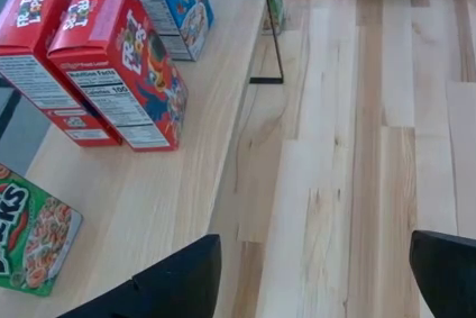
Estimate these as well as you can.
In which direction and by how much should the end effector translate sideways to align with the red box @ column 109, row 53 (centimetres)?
left by 12.3
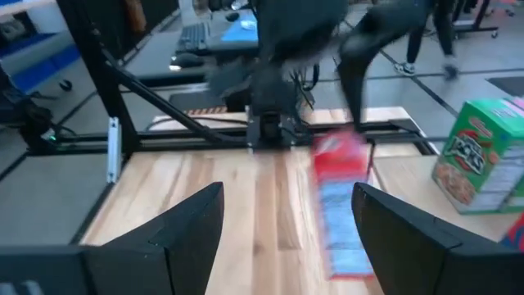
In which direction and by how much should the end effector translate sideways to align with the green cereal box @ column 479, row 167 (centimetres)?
right by 22.6
